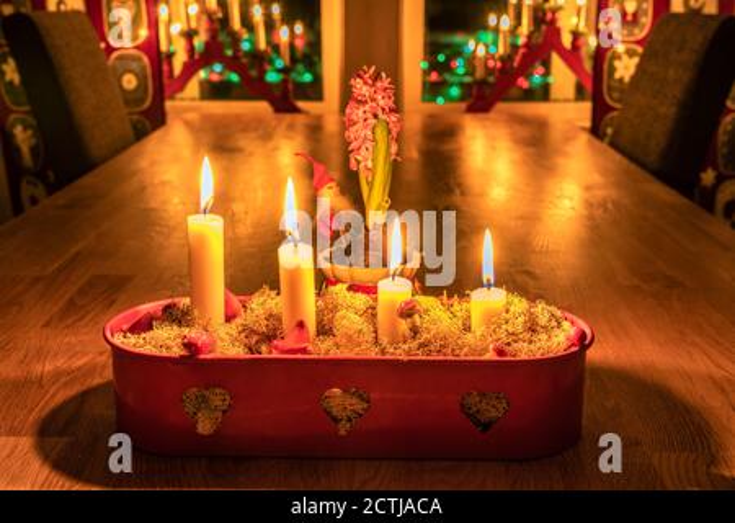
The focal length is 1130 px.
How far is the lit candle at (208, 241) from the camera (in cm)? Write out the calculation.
Opposite edges: (203, 157), (208, 325)
Real size ≈ 14.1 cm
Size in the image = √((208 − 203)² + (325 − 157)²) = 168 px
Depth = focal length × real size ÷ size in the image = 1130 × 14.1 ÷ 168 = 94.8 cm
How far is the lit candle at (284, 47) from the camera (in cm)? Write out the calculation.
Opposite edges: (284, 24), (285, 66)
Real size ≈ 14.0 cm
Size in the image = √((285 − 284)² + (66 − 24)²) = 42 px
Depth = focal length × real size ÷ size in the image = 1130 × 14.0 ÷ 42 = 376.7 cm
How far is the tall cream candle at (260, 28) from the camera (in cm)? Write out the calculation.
Opposite edges: (257, 0), (261, 51)
Real size ≈ 17.1 cm
Size in the image = √((261 − 257)² + (51 − 0)²) = 51 px
Depth = focal length × real size ÷ size in the image = 1130 × 17.1 ÷ 51 = 378.9 cm
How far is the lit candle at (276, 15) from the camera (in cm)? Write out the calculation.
Opposite edges: (275, 1), (277, 29)
Real size ≈ 10.3 cm
Size in the image = √((277 − 275)² + (29 − 1)²) = 28 px
Depth = focal length × real size ÷ size in the image = 1130 × 10.3 ÷ 28 = 415.7 cm
